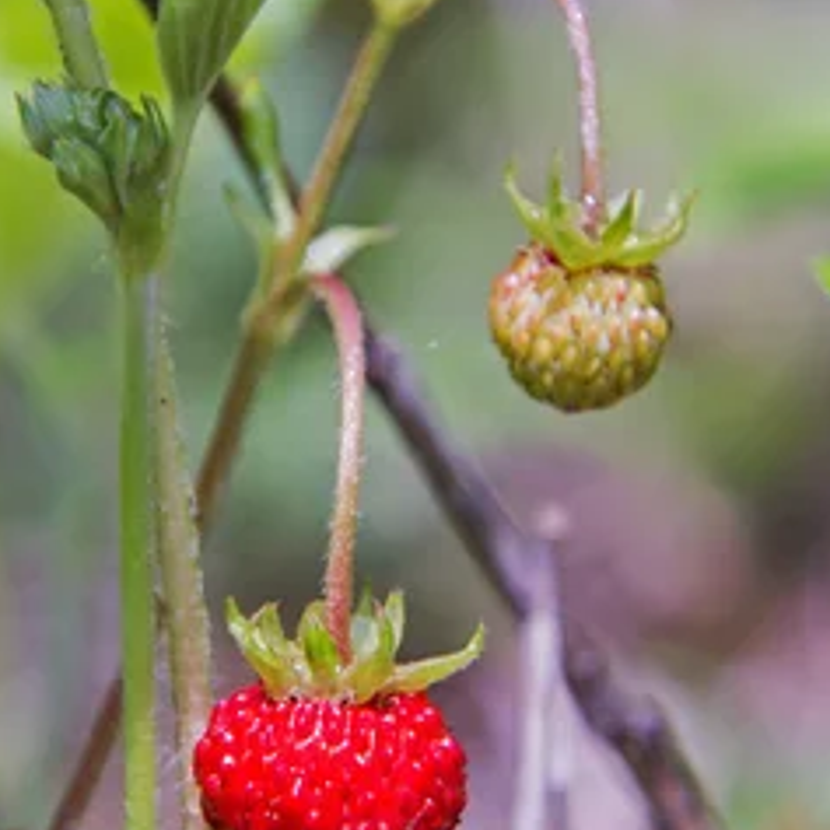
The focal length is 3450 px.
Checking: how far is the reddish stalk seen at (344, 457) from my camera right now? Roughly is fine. Around 14 centimetres.
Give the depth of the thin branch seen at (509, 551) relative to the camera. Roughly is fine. Around 18 centimetres.
